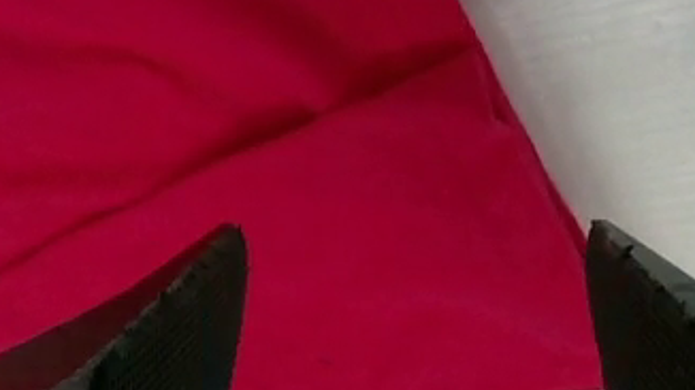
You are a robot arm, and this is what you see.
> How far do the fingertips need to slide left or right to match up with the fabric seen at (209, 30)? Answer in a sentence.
That's 0.050 m left.
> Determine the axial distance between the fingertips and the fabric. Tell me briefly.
Approximately 0.063 m.
